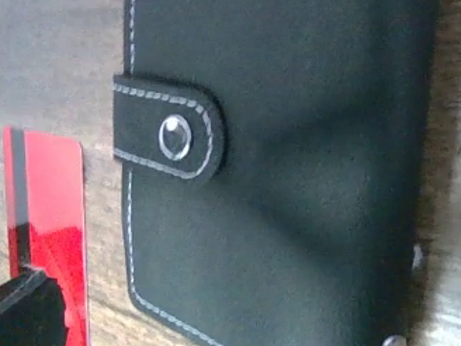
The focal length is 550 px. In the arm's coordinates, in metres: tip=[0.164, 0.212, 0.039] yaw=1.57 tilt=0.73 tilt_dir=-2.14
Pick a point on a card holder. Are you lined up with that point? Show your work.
Card holder: pixel (269, 93)
Going straight down, the gripper lands at: (343, 284)
Offset right in the image ~ -0.017 m
Offset up in the image ~ 0.036 m
Image right, in the arm's axes = (cos(yaw), sin(yaw)) = (cos(1.57), sin(1.57)) = (0.001, 1.000)
Image up, in the arm's axes = (-sin(yaw), cos(yaw)) = (-1.000, 0.001)
Move = offset right * image right + offset up * image up = -0.017 * (0.001, 1.000) + 0.036 * (-1.000, 0.001) = (-0.036, -0.017) m
Target = tip + move = (0.164, 0.212) + (-0.036, -0.017) = (0.128, 0.195) m
Distance to move = sqrt((-0.036)**2 + (-0.017)**2) = 0.040 m
Lined up (within 0.02 m)? 0.040 >= 0.02, so no
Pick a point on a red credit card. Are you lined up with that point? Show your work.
Red credit card: pixel (44, 163)
Going straight down, the gripper lands at: (343, 284)
Offset right in the image ~ -0.138 m
Offset up in the image ~ 0.007 m
Image right, in the arm's axes = (cos(yaw), sin(yaw)) = (cos(1.57), sin(1.57)) = (0.001, 1.000)
Image up, in the arm's axes = (-sin(yaw), cos(yaw)) = (-1.000, 0.001)
Move = offset right * image right + offset up * image up = -0.138 * (0.001, 1.000) + 0.007 * (-1.000, 0.001) = (-0.007, -0.138) m
Target = tip + move = (0.164, 0.212) + (-0.007, -0.138) = (0.157, 0.074) m
Distance to move = sqrt((-0.007)**2 + (-0.138)**2) = 0.138 m
Lined up (within 0.02 m)? 0.138 >= 0.02, so no
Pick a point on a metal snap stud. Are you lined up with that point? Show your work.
Metal snap stud: pixel (176, 137)
Going straight down, the gripper lands at: (343, 284)
Offset right in the image ~ -0.042 m
Offset up in the image ~ 0.026 m
Image right, in the arm's axes = (cos(yaw), sin(yaw)) = (cos(1.57), sin(1.57)) = (0.001, 1.000)
Image up, in the arm's axes = (-sin(yaw), cos(yaw)) = (-1.000, 0.001)
Move = offset right * image right + offset up * image up = -0.042 * (0.001, 1.000) + 0.026 * (-1.000, 0.001) = (-0.026, -0.042) m
Target = tip + move = (0.164, 0.212) + (-0.026, -0.042) = (0.138, 0.170) m
Distance to move = sqrt((-0.026)**2 + (-0.042)**2) = 0.049 m
Lined up (within 0.02 m)? 0.049 >= 0.02, so no
